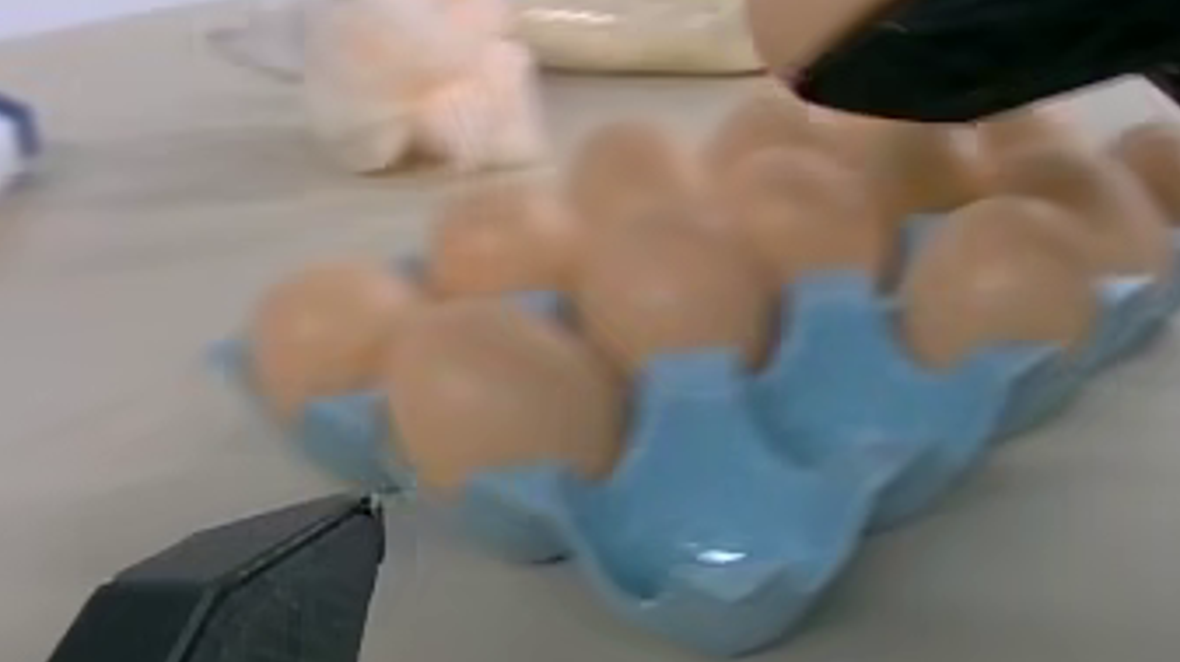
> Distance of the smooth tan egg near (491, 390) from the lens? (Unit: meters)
0.235
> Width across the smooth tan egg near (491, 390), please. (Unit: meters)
0.042
